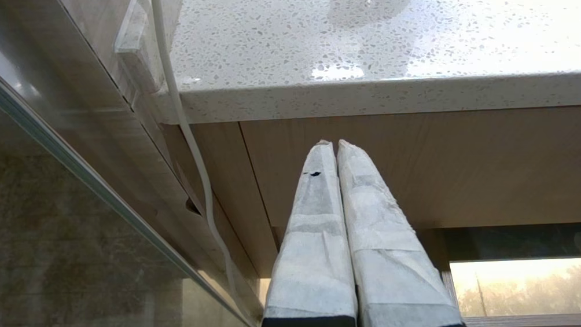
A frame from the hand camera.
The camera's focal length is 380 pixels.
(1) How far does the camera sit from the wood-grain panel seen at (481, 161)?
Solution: The distance from the camera to the wood-grain panel seen at (481, 161) is 426 mm.
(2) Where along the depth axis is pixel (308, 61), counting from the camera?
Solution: Looking through the camera, pixel (308, 61) is about 287 mm away.
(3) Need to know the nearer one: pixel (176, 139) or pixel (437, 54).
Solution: Looking at pixel (176, 139) and pixel (437, 54), what sits nearer the lens is pixel (437, 54).
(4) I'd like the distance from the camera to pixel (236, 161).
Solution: The camera is separated from pixel (236, 161) by 412 mm.
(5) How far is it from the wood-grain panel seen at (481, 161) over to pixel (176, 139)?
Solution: The straight-line distance between the wood-grain panel seen at (481, 161) and pixel (176, 139) is 332 mm.
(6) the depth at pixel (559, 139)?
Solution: The distance between the camera and pixel (559, 139) comes out to 390 mm.
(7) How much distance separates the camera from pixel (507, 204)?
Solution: Measured from the camera, pixel (507, 204) is 541 mm away.
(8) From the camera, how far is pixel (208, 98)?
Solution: The distance from the camera to pixel (208, 98) is 293 mm.
